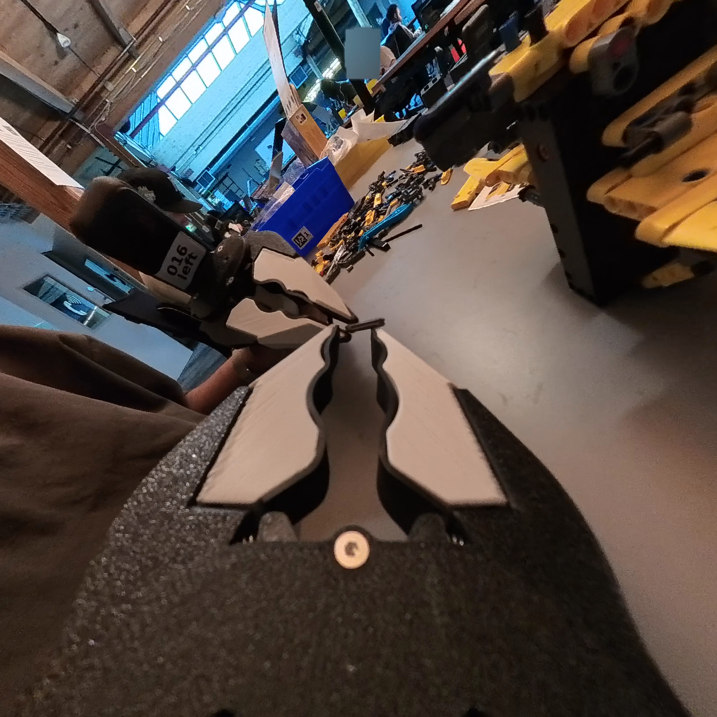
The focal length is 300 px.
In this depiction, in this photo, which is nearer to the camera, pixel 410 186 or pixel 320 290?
pixel 320 290

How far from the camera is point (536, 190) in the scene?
17.5 cm

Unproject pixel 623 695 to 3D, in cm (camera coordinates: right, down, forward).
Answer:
(3.4, 4.3, 3.8)

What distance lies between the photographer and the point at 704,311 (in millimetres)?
129

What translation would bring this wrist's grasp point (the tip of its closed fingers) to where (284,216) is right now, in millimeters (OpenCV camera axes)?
(-149, -274, 457)

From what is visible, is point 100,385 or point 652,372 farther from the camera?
point 100,385

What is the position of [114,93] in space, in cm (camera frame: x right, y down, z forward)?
(-367.2, -398.6, 451.9)

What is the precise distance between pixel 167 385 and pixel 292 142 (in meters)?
1.065

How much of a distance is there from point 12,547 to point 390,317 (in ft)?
0.982

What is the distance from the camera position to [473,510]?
0.062 metres

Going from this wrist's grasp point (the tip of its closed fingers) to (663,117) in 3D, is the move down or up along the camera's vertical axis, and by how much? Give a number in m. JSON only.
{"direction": "up", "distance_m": 0.055}

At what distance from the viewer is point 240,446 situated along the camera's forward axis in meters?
0.075

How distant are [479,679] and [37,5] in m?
5.938

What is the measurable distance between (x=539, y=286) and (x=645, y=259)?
57mm

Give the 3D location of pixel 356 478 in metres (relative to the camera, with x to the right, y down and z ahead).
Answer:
(-0.002, 0.079, 0.199)

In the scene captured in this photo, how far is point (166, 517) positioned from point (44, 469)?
24.0 centimetres

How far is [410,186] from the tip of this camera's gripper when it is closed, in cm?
40.3

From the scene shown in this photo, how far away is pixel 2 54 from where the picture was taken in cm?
300.0

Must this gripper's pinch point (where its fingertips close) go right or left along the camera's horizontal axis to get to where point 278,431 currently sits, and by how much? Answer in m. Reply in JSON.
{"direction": "left", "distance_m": 0.021}

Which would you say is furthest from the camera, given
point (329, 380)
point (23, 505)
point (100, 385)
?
point (100, 385)

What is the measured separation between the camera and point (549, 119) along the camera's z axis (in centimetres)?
10.7

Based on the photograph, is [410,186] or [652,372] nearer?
[652,372]

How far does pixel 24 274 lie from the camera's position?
12.005ft

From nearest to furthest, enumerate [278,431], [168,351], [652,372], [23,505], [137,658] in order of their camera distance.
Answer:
[137,658], [278,431], [652,372], [23,505], [168,351]

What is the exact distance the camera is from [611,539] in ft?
0.350

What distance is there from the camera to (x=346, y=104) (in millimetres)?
4001

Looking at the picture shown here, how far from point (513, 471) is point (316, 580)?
0.161ft
